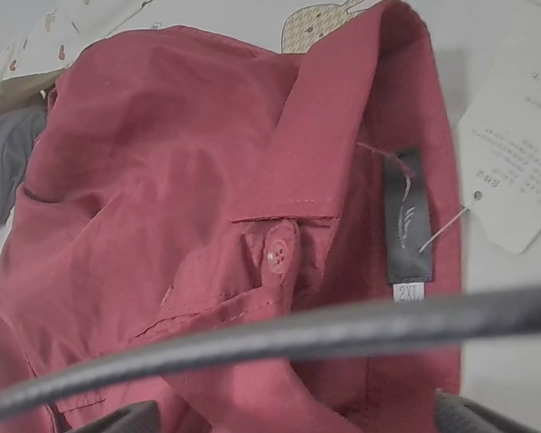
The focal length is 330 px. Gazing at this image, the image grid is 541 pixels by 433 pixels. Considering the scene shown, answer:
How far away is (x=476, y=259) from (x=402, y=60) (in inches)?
3.54

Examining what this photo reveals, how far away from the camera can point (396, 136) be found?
0.426 ft

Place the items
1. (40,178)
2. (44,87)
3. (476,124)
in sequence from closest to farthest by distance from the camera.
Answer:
(476,124)
(40,178)
(44,87)

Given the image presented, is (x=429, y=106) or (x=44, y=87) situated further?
(x=44, y=87)

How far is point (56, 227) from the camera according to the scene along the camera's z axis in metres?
0.215

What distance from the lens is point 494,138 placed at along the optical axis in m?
0.115

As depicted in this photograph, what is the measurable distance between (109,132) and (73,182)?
0.165 ft

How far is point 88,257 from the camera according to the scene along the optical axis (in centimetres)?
18.6

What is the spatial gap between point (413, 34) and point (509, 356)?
13.1 cm

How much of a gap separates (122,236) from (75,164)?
6.7cm

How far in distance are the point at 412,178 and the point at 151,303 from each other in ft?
0.485

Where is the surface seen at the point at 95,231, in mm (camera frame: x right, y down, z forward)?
(-106, 8, 189)

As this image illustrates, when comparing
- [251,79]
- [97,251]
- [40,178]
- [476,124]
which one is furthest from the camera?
[40,178]

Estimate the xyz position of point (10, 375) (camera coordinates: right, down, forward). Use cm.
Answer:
(-22.4, 12.8, 22.2)

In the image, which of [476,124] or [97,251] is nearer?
[476,124]

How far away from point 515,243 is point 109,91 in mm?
214

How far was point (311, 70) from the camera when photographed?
0.447 feet

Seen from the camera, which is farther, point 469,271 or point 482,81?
point 482,81

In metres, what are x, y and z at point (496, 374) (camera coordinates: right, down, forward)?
(0.075, 0.052, 0.088)

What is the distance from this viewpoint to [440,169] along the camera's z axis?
0.117m

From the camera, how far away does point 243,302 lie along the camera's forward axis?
0.110 m

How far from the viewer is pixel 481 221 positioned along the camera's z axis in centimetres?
10.8

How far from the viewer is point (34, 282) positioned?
21.0cm
